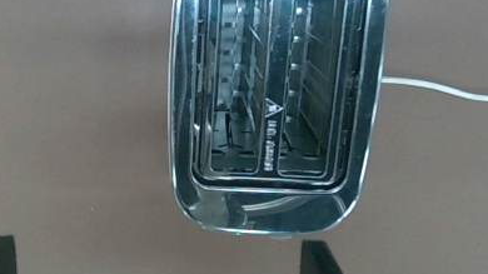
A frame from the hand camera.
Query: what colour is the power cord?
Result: white
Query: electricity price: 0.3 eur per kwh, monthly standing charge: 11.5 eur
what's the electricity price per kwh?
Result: 0.3 eur per kwh
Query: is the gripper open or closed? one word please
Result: open
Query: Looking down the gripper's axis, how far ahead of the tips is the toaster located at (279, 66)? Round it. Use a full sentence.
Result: The axial distance from the jaws to the toaster located at (279, 66) is 0.19 m.
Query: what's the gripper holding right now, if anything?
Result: nothing
